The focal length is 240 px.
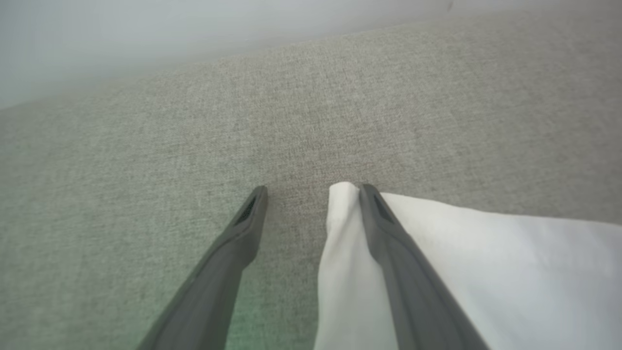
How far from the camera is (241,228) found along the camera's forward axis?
8.5 cm

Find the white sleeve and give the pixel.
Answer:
[486, 272]

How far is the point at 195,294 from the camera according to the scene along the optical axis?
6.3 centimetres
